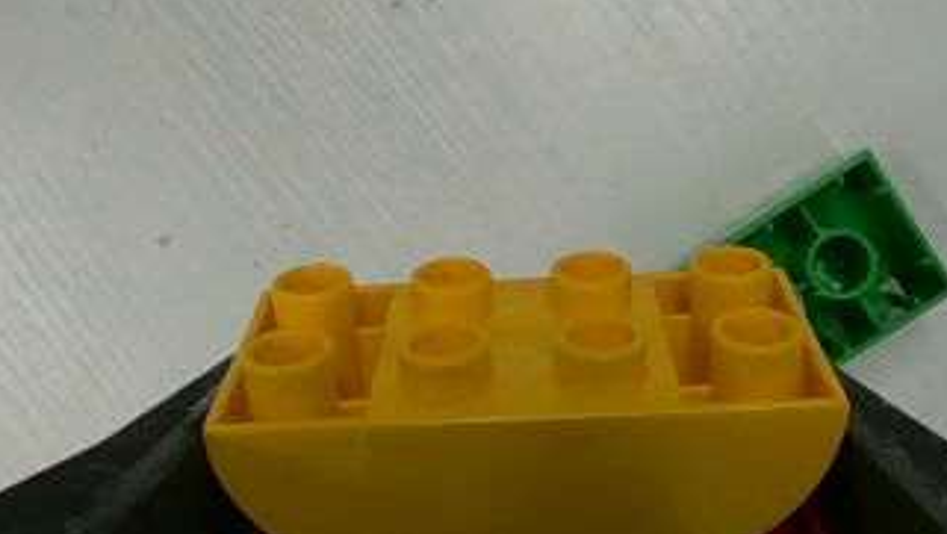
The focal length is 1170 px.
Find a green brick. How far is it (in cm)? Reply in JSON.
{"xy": [868, 275], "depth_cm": 22.2}
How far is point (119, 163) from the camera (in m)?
0.24
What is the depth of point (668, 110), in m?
0.24
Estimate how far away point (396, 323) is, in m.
0.13
